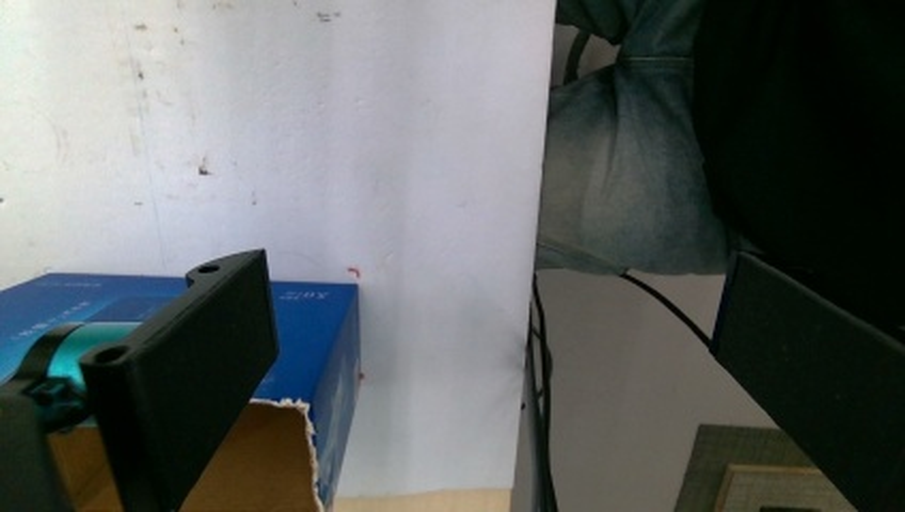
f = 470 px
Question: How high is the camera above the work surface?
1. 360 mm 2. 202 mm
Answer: 1.

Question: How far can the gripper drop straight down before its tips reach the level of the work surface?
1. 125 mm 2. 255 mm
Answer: 2.

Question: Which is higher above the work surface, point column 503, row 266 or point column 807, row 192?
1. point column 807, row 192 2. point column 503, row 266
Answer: 1.

